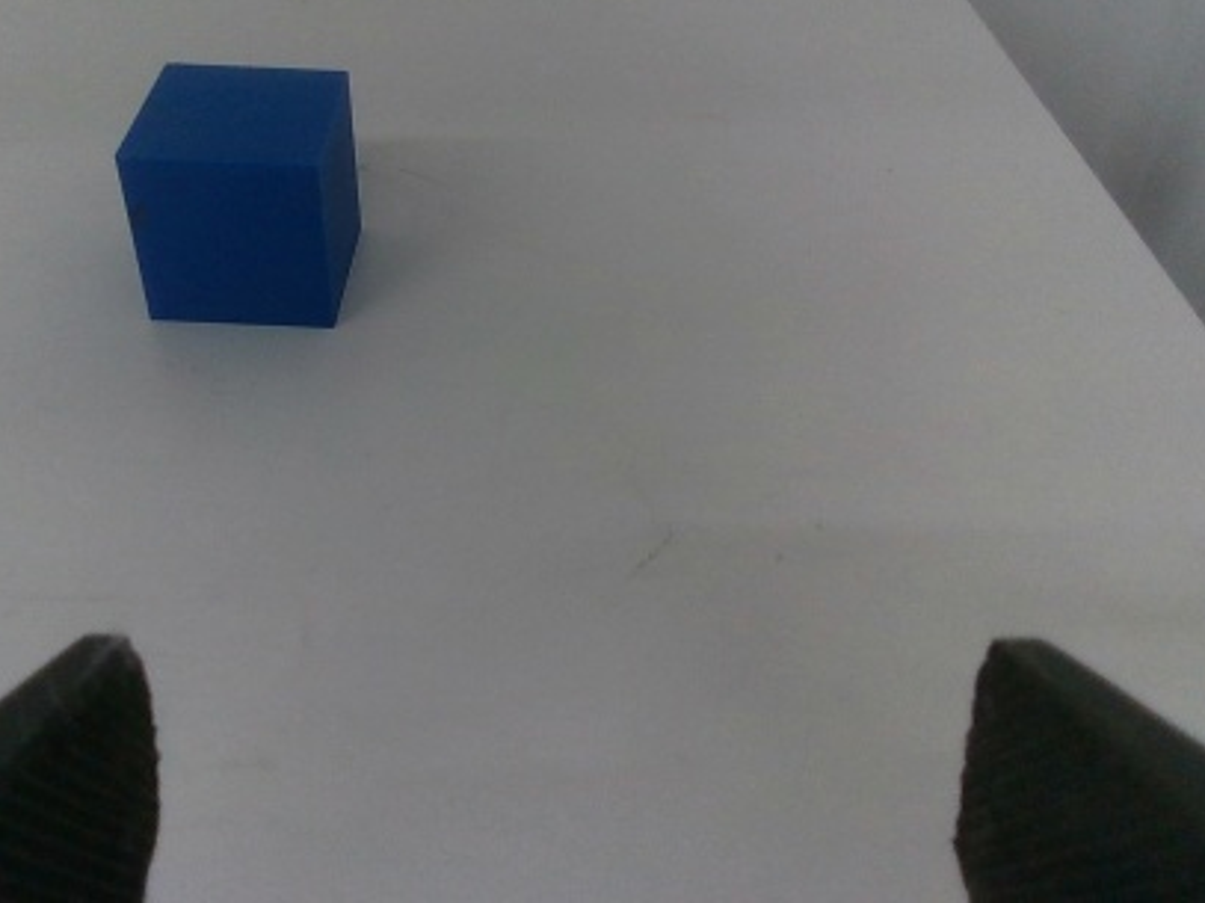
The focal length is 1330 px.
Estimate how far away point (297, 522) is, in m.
0.310
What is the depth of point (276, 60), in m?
0.493
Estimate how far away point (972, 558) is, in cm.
30.0
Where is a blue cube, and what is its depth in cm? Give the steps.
Position in the image: (235, 193)
Edges: (232, 321), (243, 69)
Size in pixels = √((243 − 232)² + (321 − 69)²) = 252 px
True size ≈ 6.9 cm
Depth = focal length × true size / size in pixels = 1330 × 6.9 / 252 = 36.4 cm
